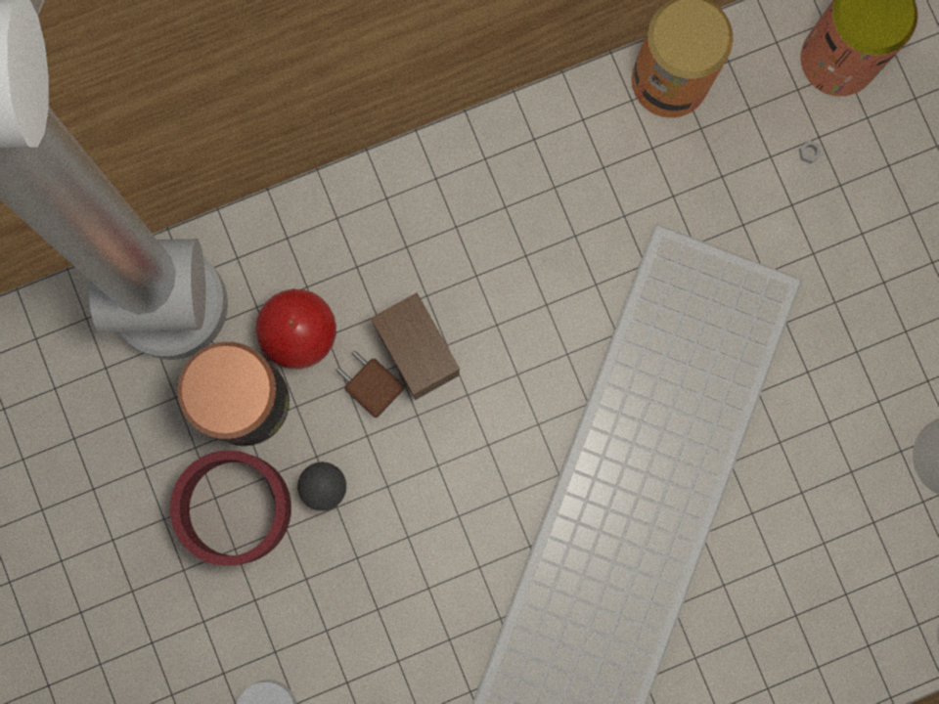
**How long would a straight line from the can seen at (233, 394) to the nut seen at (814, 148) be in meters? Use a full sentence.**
The real-world distance between the can seen at (233, 394) and the nut seen at (814, 148) is approximately 0.53 m.

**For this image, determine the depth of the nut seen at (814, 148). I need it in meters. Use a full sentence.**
The nut seen at (814, 148) is at a depth of 1.30 m.

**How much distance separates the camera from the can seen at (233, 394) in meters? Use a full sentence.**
Measured from the camera, the can seen at (233, 394) is 1.16 m away.

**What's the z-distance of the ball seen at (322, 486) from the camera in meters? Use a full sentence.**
By my estimate, the ball seen at (322, 486) is 1.23 m from the camera.

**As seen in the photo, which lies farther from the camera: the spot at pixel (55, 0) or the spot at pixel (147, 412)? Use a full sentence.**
Of the spot at pixel (55, 0) and the spot at pixel (147, 412), the one farther from the camera is the spot at pixel (55, 0).

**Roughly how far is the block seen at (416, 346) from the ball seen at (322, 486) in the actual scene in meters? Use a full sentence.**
The direct distance between the block seen at (416, 346) and the ball seen at (322, 486) works out to 0.13 m.

